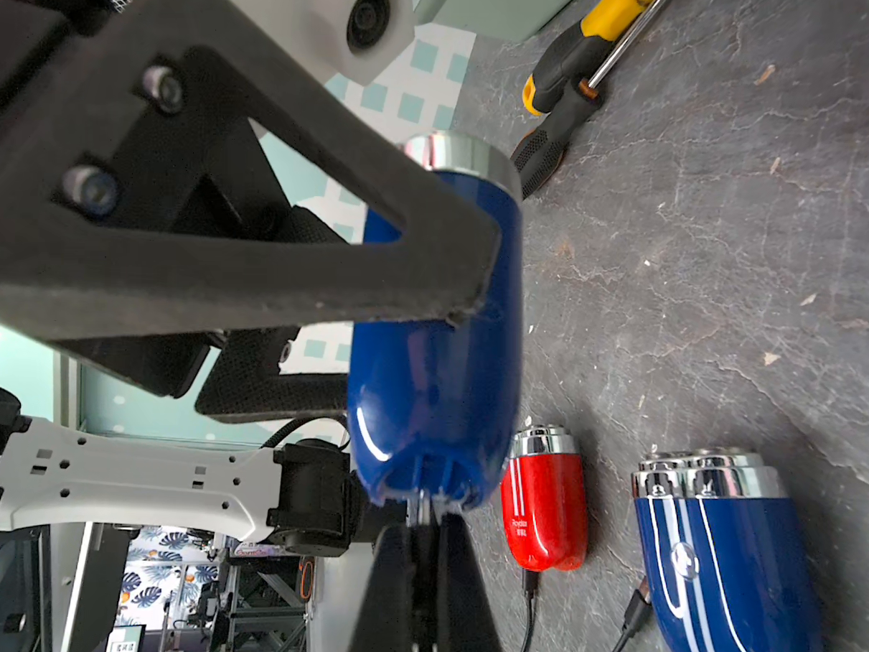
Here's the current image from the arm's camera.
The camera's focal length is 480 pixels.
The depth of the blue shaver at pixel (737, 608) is 15.7 cm.
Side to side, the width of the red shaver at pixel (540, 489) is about 4.7 cm.
